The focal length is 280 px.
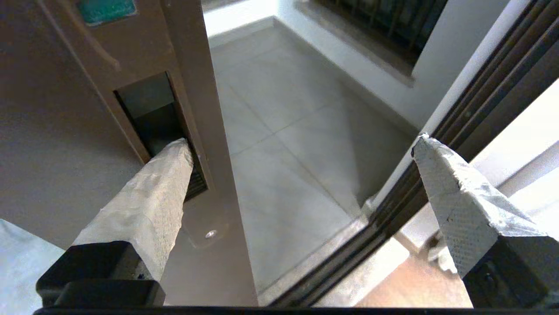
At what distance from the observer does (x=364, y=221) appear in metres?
1.290

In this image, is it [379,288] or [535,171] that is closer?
[535,171]

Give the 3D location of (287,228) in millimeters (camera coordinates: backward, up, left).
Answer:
(-1288, -305, -32)

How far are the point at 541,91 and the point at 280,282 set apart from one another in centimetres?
100.7

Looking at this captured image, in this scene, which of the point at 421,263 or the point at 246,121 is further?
the point at 246,121

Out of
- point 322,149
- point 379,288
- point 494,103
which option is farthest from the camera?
point 322,149

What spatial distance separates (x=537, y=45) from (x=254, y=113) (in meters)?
1.305

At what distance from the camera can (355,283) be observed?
111.5 cm

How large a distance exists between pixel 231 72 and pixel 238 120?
1.252ft

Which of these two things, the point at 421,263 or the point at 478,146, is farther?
the point at 421,263

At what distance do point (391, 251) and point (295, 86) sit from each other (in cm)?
109.3

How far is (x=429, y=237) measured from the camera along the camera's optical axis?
106.4 cm

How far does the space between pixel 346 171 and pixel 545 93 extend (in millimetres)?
1004

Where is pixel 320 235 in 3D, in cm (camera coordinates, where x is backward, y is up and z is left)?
(-127.7, -33.6, -18.1)

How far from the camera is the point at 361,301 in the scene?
1.080m

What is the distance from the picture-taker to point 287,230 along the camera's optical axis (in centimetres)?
128.0

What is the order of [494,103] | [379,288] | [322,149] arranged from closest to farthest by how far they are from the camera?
[494,103] < [379,288] < [322,149]

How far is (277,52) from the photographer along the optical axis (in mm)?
1929

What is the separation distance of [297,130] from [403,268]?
85.1 centimetres

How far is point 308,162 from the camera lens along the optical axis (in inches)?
58.29

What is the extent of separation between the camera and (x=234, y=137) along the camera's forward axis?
1531 mm

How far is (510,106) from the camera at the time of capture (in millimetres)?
536

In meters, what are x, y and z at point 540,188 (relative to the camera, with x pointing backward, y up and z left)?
(-0.596, -0.060, -0.550)
